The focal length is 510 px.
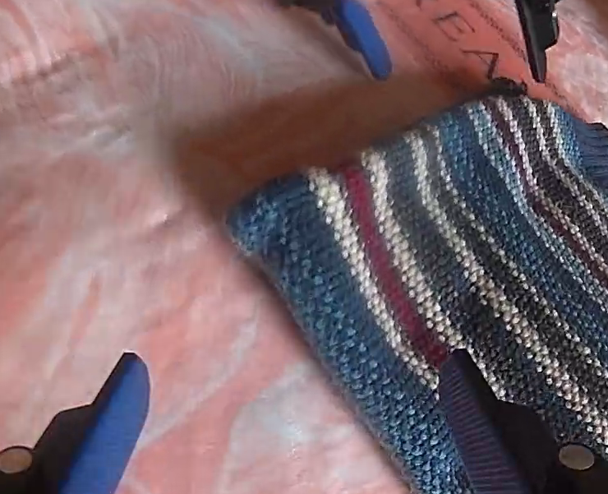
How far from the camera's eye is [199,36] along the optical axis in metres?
0.240

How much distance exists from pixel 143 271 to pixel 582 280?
19.4cm

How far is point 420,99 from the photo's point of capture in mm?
284

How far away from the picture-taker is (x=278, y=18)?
27.1cm

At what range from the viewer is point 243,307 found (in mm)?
184

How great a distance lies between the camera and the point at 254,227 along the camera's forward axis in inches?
6.77

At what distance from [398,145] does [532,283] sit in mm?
83

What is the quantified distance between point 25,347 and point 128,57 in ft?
0.468

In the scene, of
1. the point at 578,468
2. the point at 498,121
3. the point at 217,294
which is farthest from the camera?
the point at 498,121

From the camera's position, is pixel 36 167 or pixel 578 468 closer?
pixel 578 468

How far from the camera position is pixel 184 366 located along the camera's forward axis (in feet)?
0.543

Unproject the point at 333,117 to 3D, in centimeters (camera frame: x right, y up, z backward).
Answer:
(1.5, 6.5, -24.8)

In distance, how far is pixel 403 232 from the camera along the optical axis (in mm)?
193

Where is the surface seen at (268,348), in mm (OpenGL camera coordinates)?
(-13, -37, -180)

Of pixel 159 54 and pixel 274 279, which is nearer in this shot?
pixel 274 279

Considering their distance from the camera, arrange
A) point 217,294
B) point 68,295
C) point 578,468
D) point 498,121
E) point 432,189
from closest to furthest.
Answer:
point 578,468 < point 68,295 < point 217,294 < point 432,189 < point 498,121

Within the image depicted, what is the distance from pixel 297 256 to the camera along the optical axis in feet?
0.562

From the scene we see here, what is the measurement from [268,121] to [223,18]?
7.5 centimetres

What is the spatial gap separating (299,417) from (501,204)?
132 mm

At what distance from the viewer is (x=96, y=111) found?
0.198 metres

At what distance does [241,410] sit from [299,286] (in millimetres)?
47

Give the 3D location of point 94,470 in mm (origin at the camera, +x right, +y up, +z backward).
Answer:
(-38, -41, -80)

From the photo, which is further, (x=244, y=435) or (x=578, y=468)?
(x=244, y=435)
